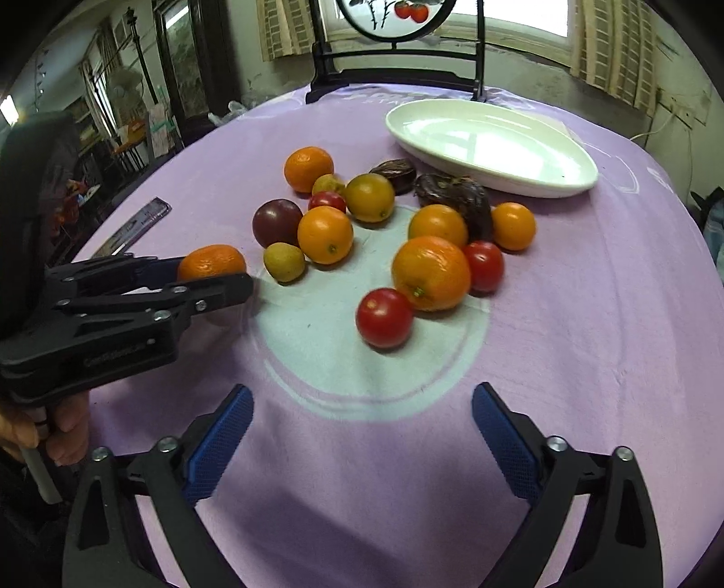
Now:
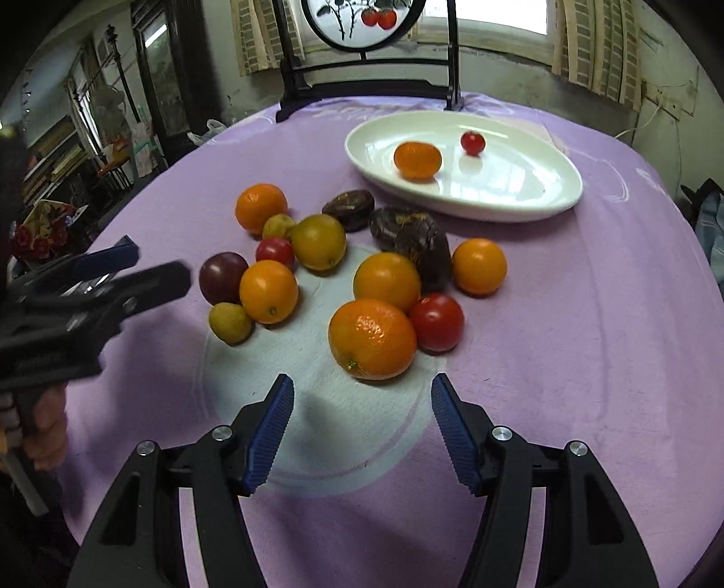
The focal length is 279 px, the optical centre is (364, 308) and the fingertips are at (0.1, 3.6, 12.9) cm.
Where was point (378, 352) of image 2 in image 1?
[443, 280]
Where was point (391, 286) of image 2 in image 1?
[445, 232]
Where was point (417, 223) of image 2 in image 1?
[466, 184]
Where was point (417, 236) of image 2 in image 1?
[466, 195]
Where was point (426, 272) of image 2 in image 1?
[472, 226]
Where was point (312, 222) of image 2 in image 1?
[364, 179]
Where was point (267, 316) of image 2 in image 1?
[325, 255]
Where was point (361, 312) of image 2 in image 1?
[425, 246]
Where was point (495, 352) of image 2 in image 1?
[530, 296]
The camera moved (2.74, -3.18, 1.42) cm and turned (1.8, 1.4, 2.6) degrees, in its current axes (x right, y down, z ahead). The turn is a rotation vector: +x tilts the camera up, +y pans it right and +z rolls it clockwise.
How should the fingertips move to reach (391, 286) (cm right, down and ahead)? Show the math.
Match in image 1: (445, 232)
Lens distortion: too large to triangulate
Depth ≈ 14.2 cm
Right of the camera = (x - centre x) · depth / focal length = (391 - 364) · 14.2 / 279 = 1.4 cm
Down from the camera = (y - centre y) · depth / focal length = (286 - 308) · 14.2 / 279 = -1.1 cm
Offset = (right, down, depth) - fingertips = (1.4, -1.1, 14.2) - (0.1, 3.6, 12.9) = (1.3, -4.7, 1.3) cm
If I closed now, would that point be between the fingertips? no
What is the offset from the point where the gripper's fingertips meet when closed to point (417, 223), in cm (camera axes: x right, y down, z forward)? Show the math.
Match in image 1: (466, 184)
Lens distortion: too large to triangulate
Depth ≈ 15.5 cm
Right of the camera ≈ 3.1 cm
Down from the camera ≈ -4.9 cm
Offset = (right, down, depth) - fingertips = (3.1, -4.9, 15.5) - (0.1, 3.6, 12.9) = (3.0, -8.5, 2.6) cm
If I closed now, would that point be between the fingertips? no
